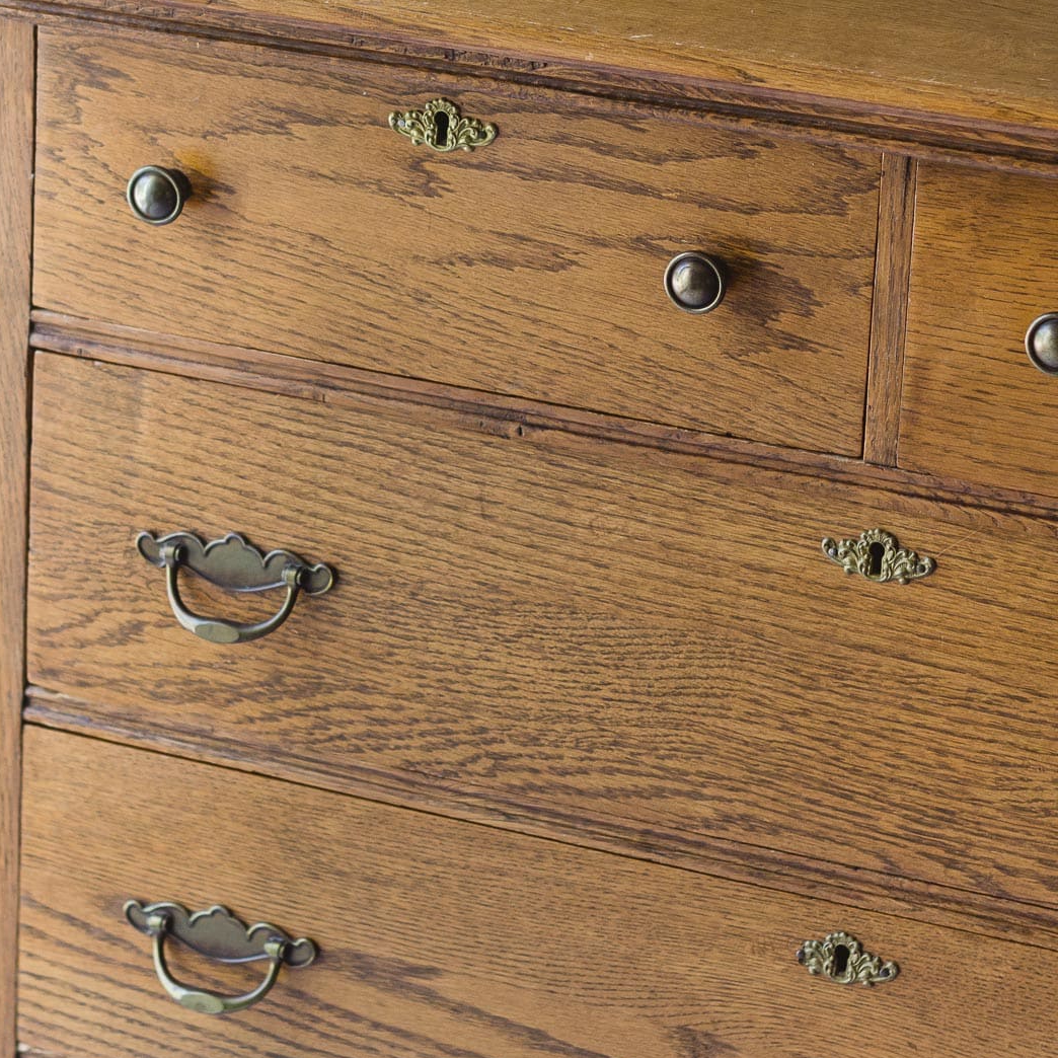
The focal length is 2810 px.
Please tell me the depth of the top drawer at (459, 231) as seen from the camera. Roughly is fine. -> Approximately 1.4 m
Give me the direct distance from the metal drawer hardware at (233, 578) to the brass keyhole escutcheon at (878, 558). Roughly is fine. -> Approximately 0.3 m
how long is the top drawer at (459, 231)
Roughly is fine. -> Approximately 0.4 m
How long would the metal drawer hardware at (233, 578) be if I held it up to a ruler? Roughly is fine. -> Approximately 0.1 m
